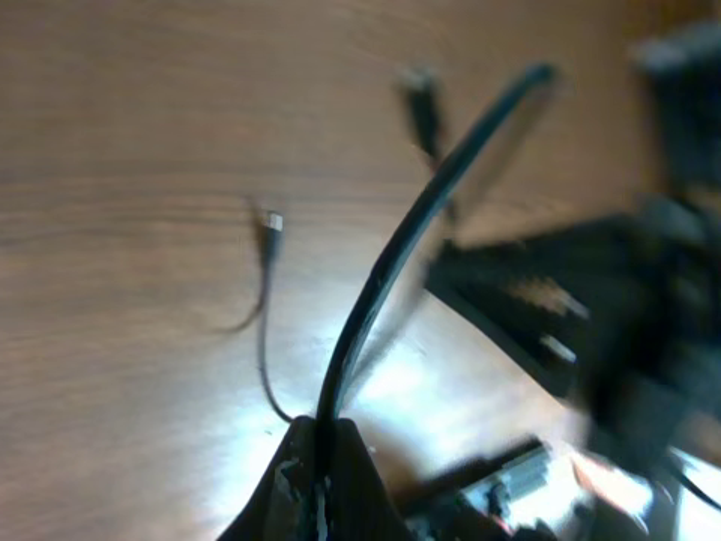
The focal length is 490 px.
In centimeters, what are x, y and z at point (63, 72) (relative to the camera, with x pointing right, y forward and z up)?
(-18.6, 29.3, 12.4)

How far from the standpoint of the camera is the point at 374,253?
0.461 m

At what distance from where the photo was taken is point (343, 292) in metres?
0.447

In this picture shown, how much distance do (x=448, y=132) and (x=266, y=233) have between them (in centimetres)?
21.8

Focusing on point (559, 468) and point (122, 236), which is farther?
point (559, 468)

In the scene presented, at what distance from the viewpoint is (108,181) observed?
31.9 cm

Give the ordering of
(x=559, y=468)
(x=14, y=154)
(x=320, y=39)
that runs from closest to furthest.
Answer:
(x=14, y=154) < (x=320, y=39) < (x=559, y=468)

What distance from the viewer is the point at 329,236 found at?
42.9 centimetres

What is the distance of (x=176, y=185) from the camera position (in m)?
0.345

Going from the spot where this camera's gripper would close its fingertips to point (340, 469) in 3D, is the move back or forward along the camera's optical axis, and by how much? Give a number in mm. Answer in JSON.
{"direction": "back", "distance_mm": 24}

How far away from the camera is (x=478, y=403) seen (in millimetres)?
592

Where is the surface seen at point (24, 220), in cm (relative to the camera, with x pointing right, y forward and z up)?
(-21.2, 29.4, 3.2)

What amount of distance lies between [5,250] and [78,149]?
7.8 cm

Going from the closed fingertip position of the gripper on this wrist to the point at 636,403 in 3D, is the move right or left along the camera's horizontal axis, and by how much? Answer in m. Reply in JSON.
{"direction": "right", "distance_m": 0.100}

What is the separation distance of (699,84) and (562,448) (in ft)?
2.277

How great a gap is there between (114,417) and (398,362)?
270mm

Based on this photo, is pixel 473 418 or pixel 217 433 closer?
pixel 217 433

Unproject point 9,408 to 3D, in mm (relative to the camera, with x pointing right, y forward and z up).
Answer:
(-231, 306, -91)

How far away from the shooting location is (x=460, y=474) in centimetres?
59.7

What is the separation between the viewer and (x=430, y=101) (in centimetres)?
47.0

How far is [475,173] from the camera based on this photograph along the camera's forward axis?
0.521 meters

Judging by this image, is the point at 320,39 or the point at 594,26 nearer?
the point at 320,39

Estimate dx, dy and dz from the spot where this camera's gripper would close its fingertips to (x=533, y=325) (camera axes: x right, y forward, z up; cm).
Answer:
(7.6, 10.7, 1.1)

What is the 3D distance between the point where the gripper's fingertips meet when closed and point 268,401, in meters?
0.344

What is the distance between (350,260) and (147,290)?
178mm

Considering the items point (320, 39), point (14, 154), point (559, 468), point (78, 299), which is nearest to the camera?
point (14, 154)

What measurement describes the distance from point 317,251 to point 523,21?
34.2cm
